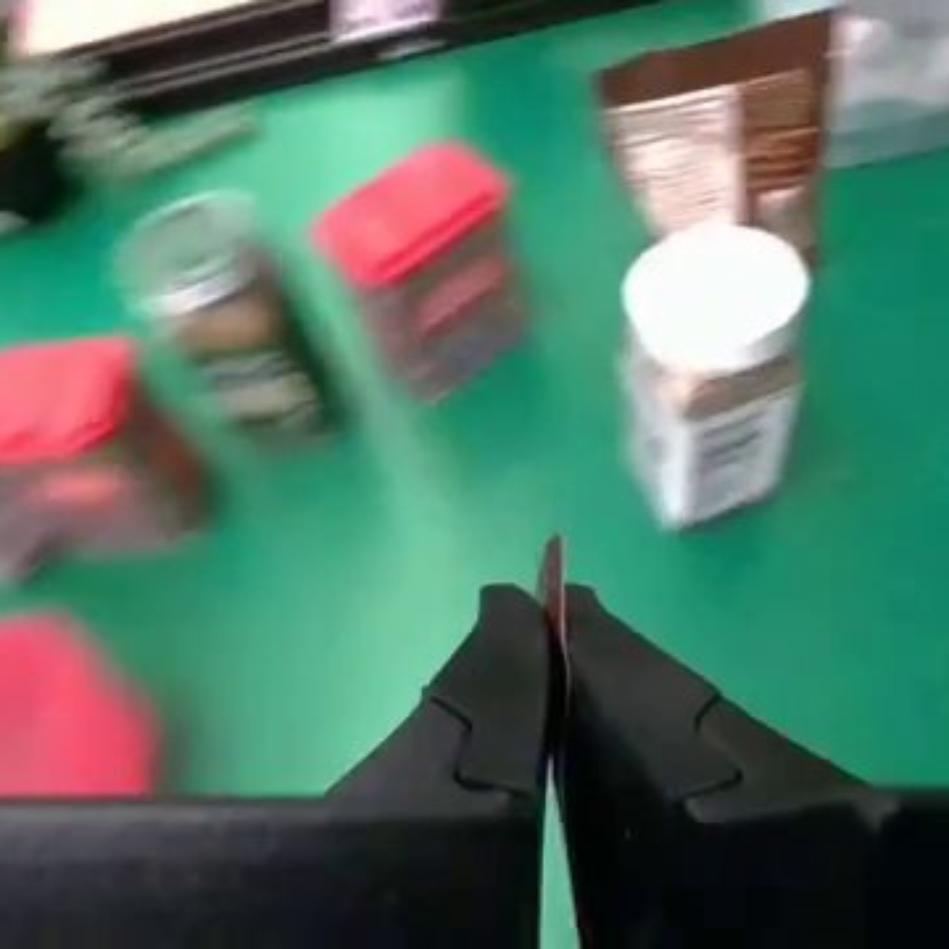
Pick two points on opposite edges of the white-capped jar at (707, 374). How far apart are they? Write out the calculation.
True size ≈ 5.5 cm
Edges: (623, 374), (800, 374)
Size in the image = 800 - 623 = 177 px
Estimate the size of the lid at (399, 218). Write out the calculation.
True size ≈ 6.8 cm
Edges: (333, 263), (482, 163)
Size in the image = √((482 - 333)² + (263 - 163)²) = 179 px
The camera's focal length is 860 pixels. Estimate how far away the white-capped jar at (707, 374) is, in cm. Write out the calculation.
Depth = focal length × true size / size in the image = 860 × 5.5 / 177 = 26.7 cm
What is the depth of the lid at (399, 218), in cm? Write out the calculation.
Depth = focal length × true size / size in the image = 860 × 6.8 / 179 = 32.7 cm
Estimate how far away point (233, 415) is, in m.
0.355
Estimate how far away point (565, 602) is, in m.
0.098
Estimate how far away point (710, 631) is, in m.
0.302
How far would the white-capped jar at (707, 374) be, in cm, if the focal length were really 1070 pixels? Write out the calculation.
Depth = focal length × true size / size in the image = 1070 × 5.5 / 177 = 33.2 cm
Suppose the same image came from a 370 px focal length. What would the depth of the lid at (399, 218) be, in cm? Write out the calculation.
Depth = focal length × true size / size in the image = 370 × 6.8 / 179 = 14.1 cm
